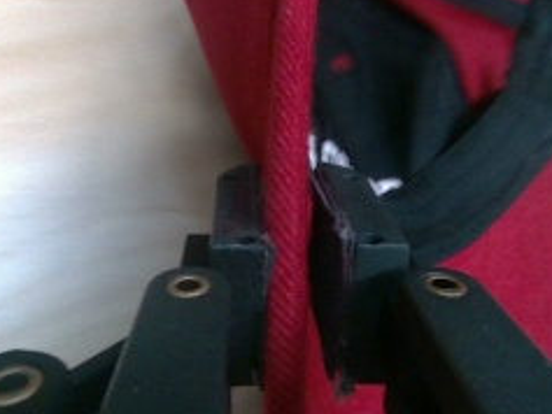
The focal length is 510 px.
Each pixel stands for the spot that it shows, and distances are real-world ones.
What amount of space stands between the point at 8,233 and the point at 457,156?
0.170 meters

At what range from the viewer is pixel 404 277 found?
0.077m

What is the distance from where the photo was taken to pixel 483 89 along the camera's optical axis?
0.756 feet

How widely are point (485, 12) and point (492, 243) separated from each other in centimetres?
11.4

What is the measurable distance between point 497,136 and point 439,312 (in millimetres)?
173

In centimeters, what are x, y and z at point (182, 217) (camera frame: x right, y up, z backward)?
(-3.2, -0.3, -17.0)

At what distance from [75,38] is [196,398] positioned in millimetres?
173

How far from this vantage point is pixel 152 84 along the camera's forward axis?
0.619 ft

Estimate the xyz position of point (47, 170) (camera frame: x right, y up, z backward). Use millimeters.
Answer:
(-76, 12, -163)

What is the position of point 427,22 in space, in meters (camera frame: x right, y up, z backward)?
(0.068, 0.084, -0.231)

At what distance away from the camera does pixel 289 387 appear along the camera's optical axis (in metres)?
0.082

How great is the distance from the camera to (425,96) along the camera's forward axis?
0.217 m

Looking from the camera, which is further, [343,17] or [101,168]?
[343,17]

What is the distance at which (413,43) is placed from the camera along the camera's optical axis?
0.229m

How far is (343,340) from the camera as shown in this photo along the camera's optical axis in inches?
3.20

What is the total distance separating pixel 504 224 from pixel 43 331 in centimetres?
17.2

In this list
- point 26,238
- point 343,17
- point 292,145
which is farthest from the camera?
point 343,17

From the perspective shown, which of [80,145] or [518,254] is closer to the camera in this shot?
[80,145]

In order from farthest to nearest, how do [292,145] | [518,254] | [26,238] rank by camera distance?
[518,254], [26,238], [292,145]

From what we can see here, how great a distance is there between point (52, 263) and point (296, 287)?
0.099m

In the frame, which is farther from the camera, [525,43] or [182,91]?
[525,43]

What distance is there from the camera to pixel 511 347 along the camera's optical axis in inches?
2.48

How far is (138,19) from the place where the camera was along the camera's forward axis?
200 mm
